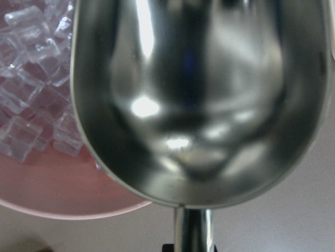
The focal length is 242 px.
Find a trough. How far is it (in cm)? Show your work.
Location: (198, 100)
Opposite edges: (78, 126), (319, 126)
Size in the image = 319 - 78 = 241 px
Actual size: about 12.0 cm
Distance = focal length * actual size / size in the image = 242 * 12.0 / 241 = 12.0 cm
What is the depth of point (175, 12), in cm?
12.2
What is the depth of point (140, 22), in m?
0.124
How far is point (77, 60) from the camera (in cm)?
12.2
